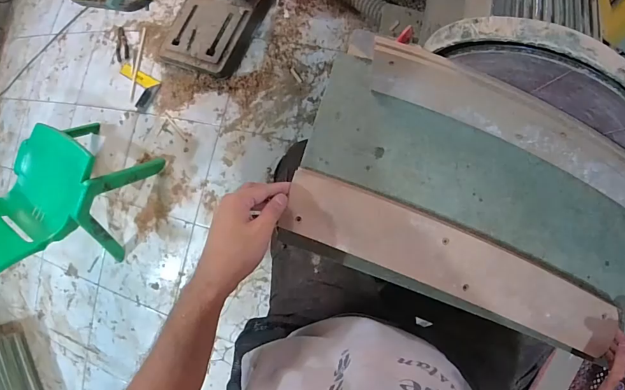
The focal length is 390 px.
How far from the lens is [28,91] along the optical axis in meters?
1.281

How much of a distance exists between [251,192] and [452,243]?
219mm

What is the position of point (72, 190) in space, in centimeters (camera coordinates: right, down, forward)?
(-59.7, -2.9, 85.9)

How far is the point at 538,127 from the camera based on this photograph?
37.2 centimetres

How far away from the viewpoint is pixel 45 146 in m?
0.882

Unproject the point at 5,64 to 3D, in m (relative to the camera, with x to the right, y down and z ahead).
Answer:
(-1.336, -0.682, 1.325)

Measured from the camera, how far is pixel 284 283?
0.581 meters

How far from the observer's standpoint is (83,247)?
1172 mm

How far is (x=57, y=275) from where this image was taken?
1.178 metres

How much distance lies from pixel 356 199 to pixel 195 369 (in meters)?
0.239

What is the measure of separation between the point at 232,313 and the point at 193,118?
1.953 ft

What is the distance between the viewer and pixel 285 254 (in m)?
0.592

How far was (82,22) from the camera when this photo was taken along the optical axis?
1.258 metres

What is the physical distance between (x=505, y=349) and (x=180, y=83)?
1.102 metres

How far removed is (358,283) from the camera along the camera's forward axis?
58.5cm

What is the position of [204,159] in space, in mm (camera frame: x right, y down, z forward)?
(-312, -109, 1123)
